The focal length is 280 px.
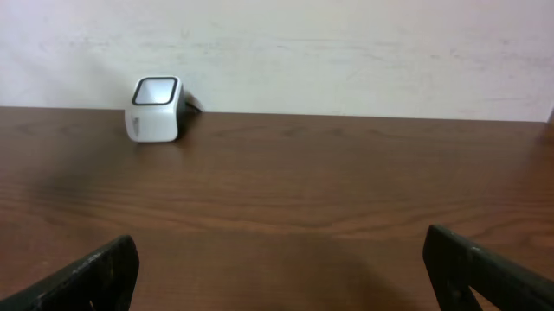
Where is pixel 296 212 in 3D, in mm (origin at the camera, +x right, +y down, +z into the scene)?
(27, 72, 349)

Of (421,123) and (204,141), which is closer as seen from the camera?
(204,141)

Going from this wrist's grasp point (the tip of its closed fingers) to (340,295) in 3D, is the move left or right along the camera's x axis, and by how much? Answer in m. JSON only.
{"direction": "right", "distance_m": 0.060}

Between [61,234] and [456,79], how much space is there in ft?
2.272

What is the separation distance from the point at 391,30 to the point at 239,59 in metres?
0.292

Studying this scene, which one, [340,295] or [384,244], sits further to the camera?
[384,244]

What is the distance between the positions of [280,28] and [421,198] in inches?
14.87

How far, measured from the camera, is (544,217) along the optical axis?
1.128 ft

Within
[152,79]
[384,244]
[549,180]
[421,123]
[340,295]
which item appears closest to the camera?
[340,295]

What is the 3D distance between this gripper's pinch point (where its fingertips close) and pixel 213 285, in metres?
0.198

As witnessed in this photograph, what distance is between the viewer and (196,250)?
0.973 ft

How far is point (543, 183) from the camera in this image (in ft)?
1.325

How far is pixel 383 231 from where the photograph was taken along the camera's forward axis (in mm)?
322

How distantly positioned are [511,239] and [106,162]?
1.811 feet

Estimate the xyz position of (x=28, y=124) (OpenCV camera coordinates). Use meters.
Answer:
(-0.490, -0.059, 0.553)

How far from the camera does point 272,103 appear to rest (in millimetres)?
600

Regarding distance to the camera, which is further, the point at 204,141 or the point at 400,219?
the point at 204,141

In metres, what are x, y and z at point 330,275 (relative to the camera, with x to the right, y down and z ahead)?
(0.054, 0.118, 0.273)

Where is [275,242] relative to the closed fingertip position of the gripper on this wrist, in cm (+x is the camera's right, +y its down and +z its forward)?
(0.2, 6.2, 21.3)

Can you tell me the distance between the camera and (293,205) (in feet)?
1.180

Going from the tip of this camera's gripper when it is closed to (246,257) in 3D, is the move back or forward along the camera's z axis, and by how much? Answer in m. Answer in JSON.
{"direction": "forward", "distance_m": 0.194}

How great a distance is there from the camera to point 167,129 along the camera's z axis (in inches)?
18.94

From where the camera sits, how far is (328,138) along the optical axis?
0.514 metres

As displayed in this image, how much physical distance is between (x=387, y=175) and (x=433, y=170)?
77mm

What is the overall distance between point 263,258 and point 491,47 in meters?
0.569

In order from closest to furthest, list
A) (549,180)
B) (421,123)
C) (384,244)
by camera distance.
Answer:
1. (384,244)
2. (549,180)
3. (421,123)

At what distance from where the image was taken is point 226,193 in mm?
379
